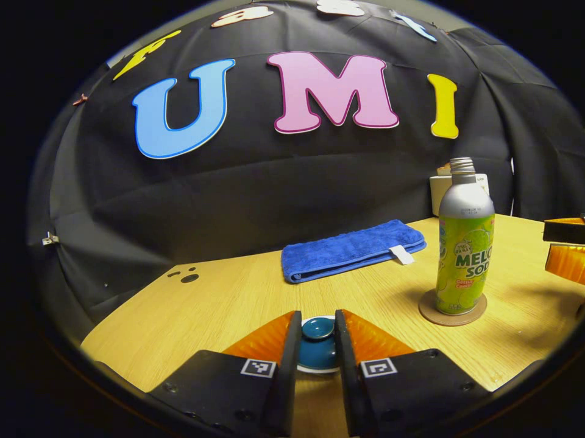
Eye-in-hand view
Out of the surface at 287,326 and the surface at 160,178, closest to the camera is the surface at 287,326.
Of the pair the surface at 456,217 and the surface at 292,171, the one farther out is the surface at 292,171.
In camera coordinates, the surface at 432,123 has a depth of 46.5 cm.
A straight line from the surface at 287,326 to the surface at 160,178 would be 55.7 cm long.
